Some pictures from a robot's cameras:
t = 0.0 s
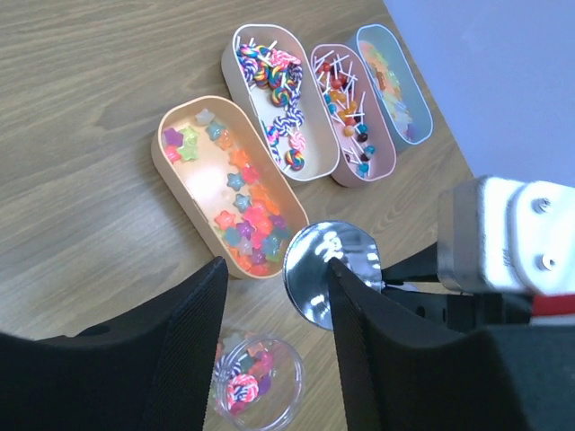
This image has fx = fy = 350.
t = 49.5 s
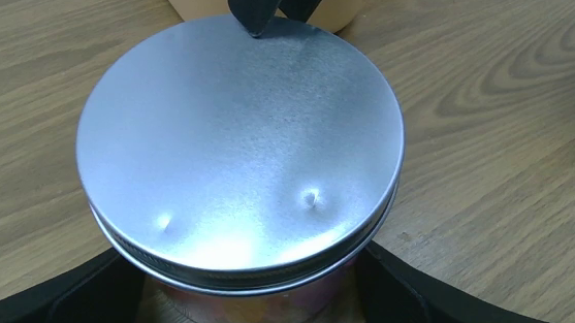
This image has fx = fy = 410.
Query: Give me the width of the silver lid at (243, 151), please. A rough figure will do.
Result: 8 centimetres
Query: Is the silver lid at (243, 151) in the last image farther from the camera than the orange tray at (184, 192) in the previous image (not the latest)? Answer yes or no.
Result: no
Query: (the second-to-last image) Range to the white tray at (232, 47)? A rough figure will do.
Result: 38 centimetres
